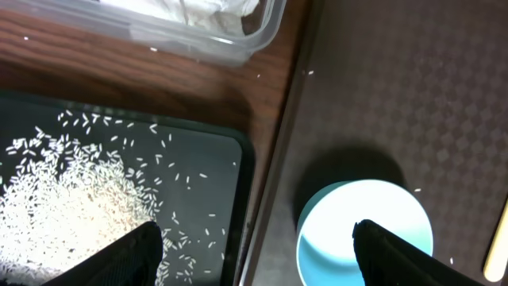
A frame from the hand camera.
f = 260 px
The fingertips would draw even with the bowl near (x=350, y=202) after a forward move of 5.4 inches.
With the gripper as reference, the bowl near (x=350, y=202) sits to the right.
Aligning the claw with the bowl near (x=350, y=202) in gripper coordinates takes 3.8 inches right and 3.7 inches down.
